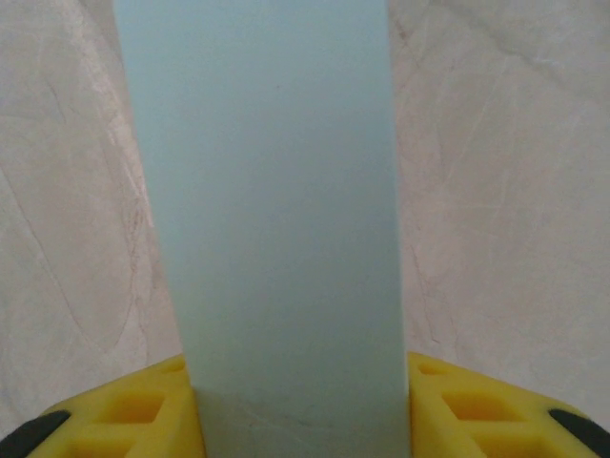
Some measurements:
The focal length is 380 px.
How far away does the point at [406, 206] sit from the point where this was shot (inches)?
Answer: Maybe 6.5 in.
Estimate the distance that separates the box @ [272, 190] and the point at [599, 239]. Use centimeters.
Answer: 17.4 cm or so.
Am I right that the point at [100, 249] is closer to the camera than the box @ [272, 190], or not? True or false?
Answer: False.
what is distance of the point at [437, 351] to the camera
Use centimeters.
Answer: The camera is 18.2 cm from the point at [437, 351].
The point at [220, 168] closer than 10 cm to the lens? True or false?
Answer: True.
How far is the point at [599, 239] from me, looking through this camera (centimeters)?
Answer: Maybe 16.6 cm.
